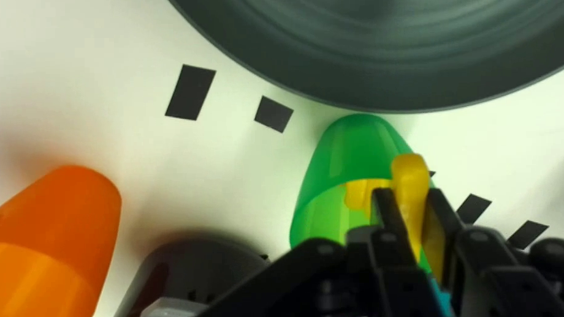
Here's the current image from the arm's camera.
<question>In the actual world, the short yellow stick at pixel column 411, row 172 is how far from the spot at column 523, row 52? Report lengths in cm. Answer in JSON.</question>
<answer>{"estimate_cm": 10.8}</answer>
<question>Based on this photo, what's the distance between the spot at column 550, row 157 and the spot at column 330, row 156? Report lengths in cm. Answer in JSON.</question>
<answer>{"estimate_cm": 15.4}</answer>
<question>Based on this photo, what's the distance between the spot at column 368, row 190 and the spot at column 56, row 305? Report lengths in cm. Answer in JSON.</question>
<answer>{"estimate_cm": 20.2}</answer>
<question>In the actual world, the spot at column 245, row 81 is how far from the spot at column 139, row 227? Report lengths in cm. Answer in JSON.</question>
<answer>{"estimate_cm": 14.4}</answer>
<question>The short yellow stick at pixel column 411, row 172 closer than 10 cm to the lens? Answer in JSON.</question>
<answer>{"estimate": false}</answer>
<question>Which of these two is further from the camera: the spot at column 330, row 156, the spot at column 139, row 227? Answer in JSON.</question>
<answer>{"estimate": "spot at column 139, row 227"}</answer>
